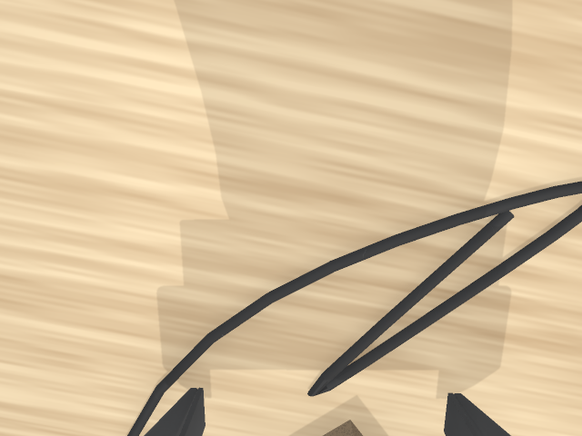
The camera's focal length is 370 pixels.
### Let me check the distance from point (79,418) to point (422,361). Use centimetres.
14.8

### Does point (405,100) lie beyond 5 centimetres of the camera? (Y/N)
Y

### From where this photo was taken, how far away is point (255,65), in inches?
5.0

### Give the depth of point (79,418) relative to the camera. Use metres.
0.159

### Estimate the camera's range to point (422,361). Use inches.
6.0

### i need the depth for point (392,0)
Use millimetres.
122

